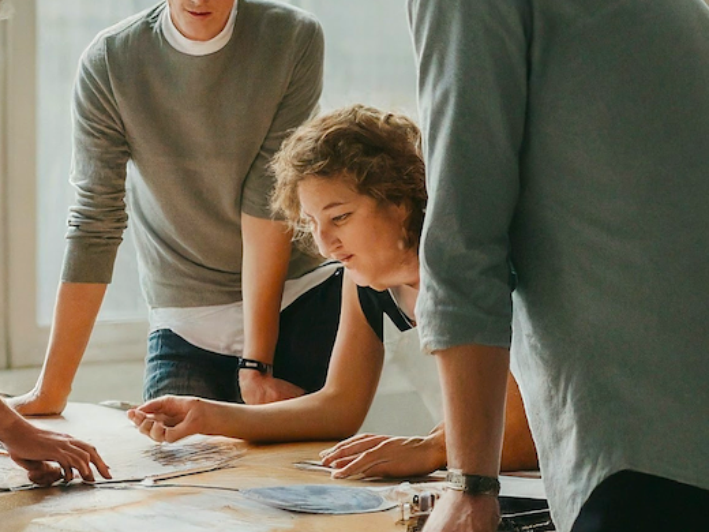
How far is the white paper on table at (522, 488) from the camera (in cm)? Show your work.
Edge pixels: (500, 484), (544, 487)
Real size ≈ 5.9 cm
Size in pixels = √((544 − 500)² + (487 − 484)²) = 44 px
Focal length ≈ 1200 px
Depth = focal length × real size / size in pixels = 1200 × 5.9 / 44 = 160.9 cm
